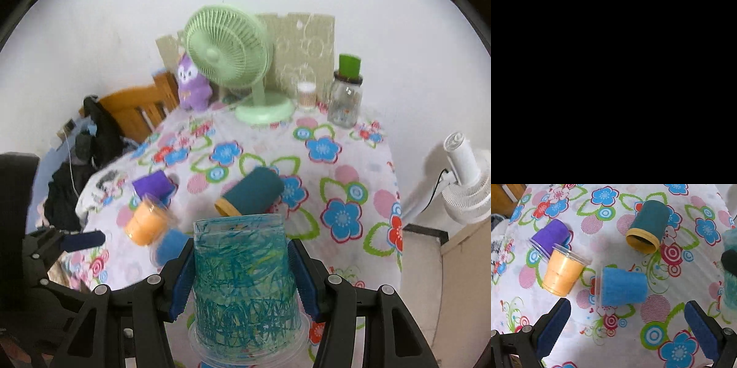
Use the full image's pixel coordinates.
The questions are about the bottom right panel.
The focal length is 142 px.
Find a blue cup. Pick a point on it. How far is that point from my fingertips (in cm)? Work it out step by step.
Where the fingertips would meet: at (626, 295), depth ≈ 13.1 cm
Blue cup: at (623, 286), depth ≈ 20.9 cm
Forward = object depth − fingertip depth = 20.9 − 13.1 = 7.8 cm
Right of the fingertips ≈ -0.5 cm
Down from the fingertips ≈ 0.6 cm
Distance = √(forward² + right² + down²) = √(7.8² + (-0.5)² + 0.6²) = 7.8 cm
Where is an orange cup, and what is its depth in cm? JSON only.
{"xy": [562, 271], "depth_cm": 22.0}
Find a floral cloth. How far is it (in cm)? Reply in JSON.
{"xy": [602, 352], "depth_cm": 22.0}
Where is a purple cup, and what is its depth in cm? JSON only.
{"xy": [550, 237], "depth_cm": 24.6}
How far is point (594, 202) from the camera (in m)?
0.347
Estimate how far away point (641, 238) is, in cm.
29.2
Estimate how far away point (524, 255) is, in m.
0.291
